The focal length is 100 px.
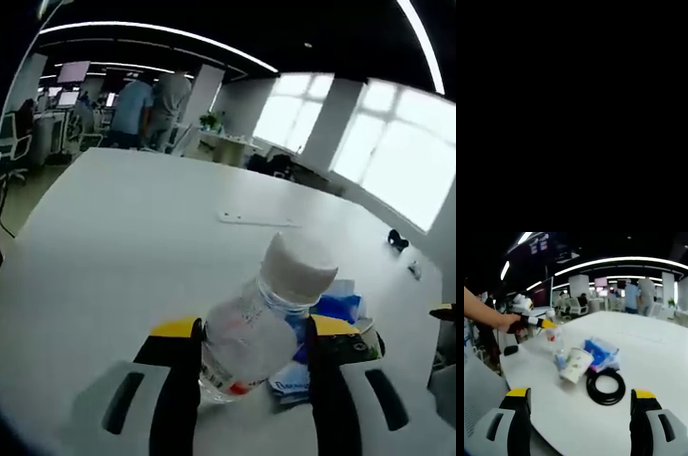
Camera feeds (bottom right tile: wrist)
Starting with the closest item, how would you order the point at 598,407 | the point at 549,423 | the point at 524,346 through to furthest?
the point at 549,423 < the point at 598,407 < the point at 524,346

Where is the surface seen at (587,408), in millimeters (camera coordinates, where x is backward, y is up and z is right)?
(-191, -145, 24)

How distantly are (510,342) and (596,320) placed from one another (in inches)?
60.10

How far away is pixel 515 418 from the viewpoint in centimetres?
4.9

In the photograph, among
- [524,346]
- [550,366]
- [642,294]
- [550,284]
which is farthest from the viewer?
[642,294]

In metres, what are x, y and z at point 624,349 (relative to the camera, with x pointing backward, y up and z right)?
(-0.379, -0.022, 0.202)

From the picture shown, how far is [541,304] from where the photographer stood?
74.4 centimetres

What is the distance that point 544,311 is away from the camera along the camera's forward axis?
2.119 ft

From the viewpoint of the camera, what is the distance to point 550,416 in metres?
0.177

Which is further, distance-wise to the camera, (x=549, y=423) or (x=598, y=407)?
(x=598, y=407)

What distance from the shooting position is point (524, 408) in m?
0.064

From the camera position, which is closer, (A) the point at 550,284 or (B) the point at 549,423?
(B) the point at 549,423

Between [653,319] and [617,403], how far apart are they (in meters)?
0.958

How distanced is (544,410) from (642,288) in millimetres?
2759

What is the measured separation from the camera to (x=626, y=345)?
15.81 inches

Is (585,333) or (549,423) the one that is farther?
(585,333)

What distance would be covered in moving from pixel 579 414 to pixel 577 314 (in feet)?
10.545

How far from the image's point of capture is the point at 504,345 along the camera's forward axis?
4.807 ft

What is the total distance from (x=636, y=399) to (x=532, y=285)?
6.891m

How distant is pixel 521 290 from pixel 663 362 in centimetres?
694.5

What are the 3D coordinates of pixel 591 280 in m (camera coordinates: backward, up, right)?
(-5.171, 3.841, 0.904)

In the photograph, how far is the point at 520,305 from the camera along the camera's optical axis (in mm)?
303

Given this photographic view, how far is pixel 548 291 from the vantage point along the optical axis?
0.634 meters
